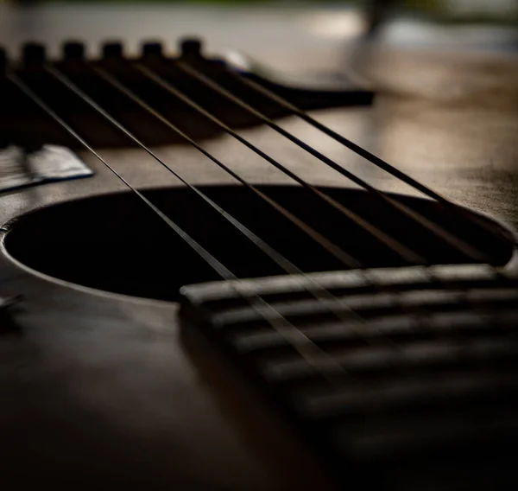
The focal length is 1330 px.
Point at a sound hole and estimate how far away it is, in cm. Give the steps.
Location: (171, 262)
Edges: (5, 245), (502, 231)
Apparent size = sqrt((502 - 5)^2 + (245 - 231)^2) = 497 px
True size ≈ 9.8 cm
Distance = focal length * true size / apparent size = 1330 * 9.8 / 497 = 26.2 cm
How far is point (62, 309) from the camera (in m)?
0.171
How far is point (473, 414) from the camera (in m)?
0.142
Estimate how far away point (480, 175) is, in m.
0.257
